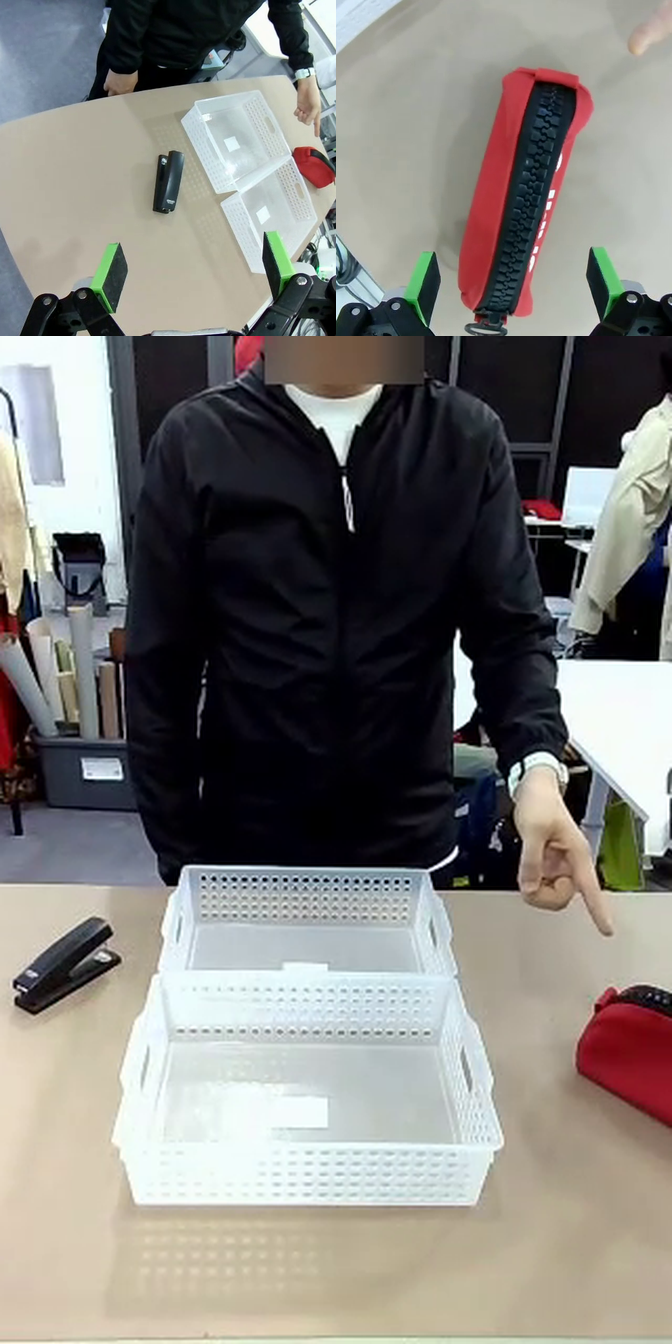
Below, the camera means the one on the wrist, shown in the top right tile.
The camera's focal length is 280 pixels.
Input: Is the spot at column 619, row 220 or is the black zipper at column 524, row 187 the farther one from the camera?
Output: spot at column 619, row 220
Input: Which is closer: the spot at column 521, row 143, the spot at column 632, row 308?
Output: spot at column 632, row 308
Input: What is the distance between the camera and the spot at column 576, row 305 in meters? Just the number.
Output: 0.303
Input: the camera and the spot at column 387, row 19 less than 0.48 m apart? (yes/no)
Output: yes
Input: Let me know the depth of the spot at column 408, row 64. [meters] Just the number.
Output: 0.242
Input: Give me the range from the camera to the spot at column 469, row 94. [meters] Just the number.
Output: 0.250
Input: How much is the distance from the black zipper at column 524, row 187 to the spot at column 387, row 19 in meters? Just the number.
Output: 0.212
